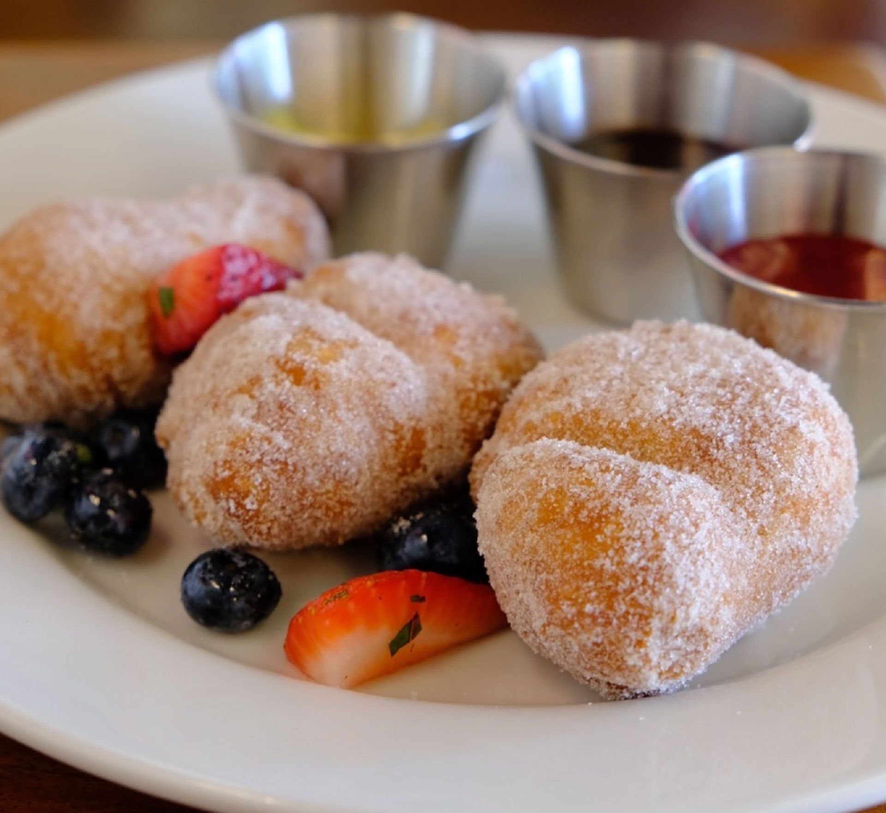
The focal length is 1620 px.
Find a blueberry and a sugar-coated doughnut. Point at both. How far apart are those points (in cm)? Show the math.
Blueberry: pixel (432, 544), depth ~ 23.5 cm
Sugar-coated doughnut: pixel (660, 500), depth ~ 21.4 cm
Gap in the image plane ~ 3.1 cm
Depth gap = 23.5 - 21.4 = 2.1 cm
Total distance = sqrt(gap in the image plane**2 + depth gap**2) = sqrt(3.1**2 + 2.1**2) = 3.7 cm
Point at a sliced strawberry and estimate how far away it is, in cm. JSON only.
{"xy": [388, 624], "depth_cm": 22.5}
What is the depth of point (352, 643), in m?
0.223
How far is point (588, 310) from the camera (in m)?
0.325
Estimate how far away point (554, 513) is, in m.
0.216
